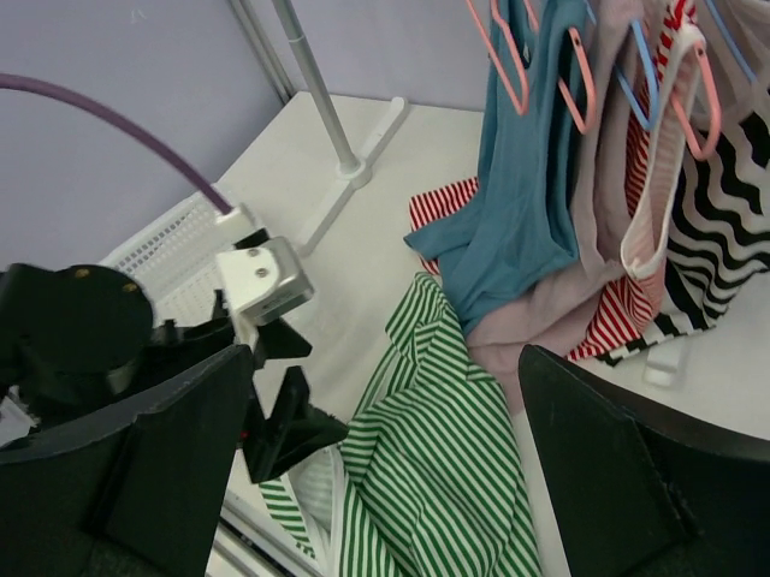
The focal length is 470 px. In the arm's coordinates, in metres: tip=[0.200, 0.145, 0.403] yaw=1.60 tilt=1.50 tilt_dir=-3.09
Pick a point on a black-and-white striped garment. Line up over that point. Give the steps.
Black-and-white striped garment: at (720, 219)
Spot straight below the gripper: (501, 537)
Error right in the picture ≈ 0.215 m
Error up in the picture ≈ 0.189 m
Picture right, in the arm's axes = (cos(yaw), sin(yaw)) = (cos(1.60), sin(1.60)) = (-0.029, 1.000)
Picture up, in the arm's axes = (-sin(yaw), cos(yaw)) = (-1.000, -0.029)
Move = error right × picture right + error up × picture up = 0.215 × (-0.029, 1.000) + 0.189 × (-1.000, -0.029) = (-0.195, 0.210) m
Goal = tip + move = (0.200, 0.145) + (-0.195, 0.210) = (0.005, 0.355) m
Distance to move = √((-0.195)² + 0.210²) = 0.287 m
Lined up already (within 0.02 m)? 0.287 ≥ 0.02, so no
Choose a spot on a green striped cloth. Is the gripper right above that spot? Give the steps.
Green striped cloth: at (421, 495)
Spot straight below the gripper: (501, 537)
Error right in the picture ≈ -0.074 m
Error up in the picture ≈ 0.041 m
Picture right, in the arm's axes = (cos(yaw), sin(yaw)) = (cos(1.60), sin(1.60)) = (-0.029, 1.000)
Picture up, in the arm's axes = (-sin(yaw), cos(yaw)) = (-1.000, -0.029)
Move = error right × picture right + error up × picture up = -0.074 × (-0.029, 1.000) + 0.041 × (-1.000, -0.029) = (-0.039, -0.075) m
Goal = tip + move = (0.200, 0.145) + (-0.039, -0.075) = (0.161, 0.070) m
Distance to move = √((-0.039)² + (-0.075)²) = 0.085 m
Lined up (within 0.02 m)? 0.085 ≥ 0.02, so no
